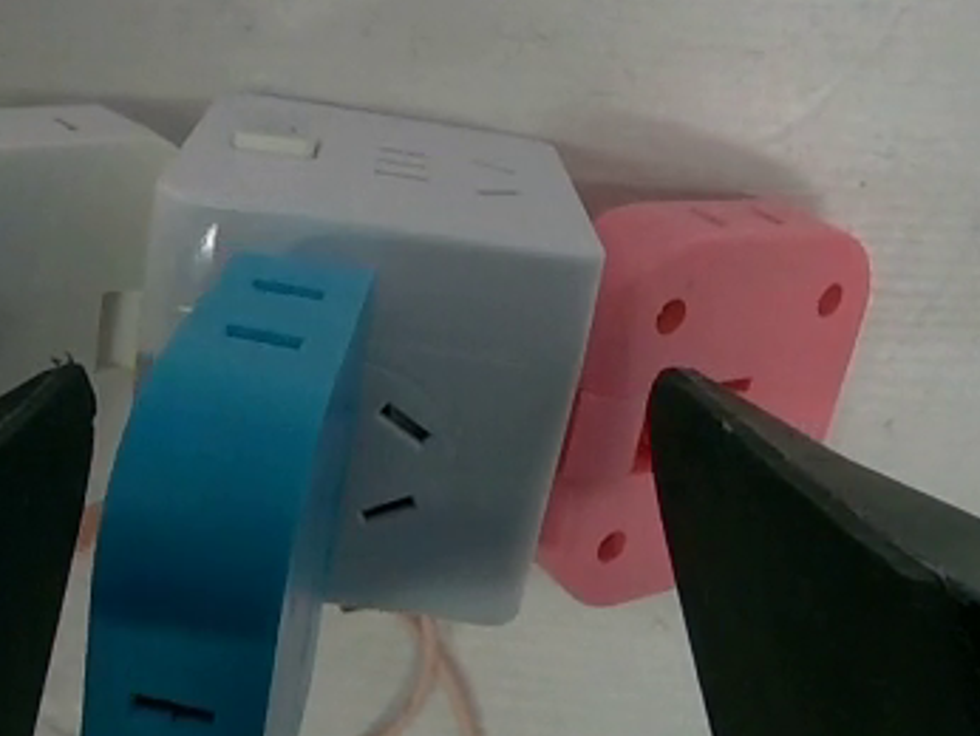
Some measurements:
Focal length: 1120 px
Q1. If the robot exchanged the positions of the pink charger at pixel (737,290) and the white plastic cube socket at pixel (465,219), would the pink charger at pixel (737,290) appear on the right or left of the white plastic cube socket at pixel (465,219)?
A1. left

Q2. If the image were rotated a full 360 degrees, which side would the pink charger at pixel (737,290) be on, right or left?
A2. right

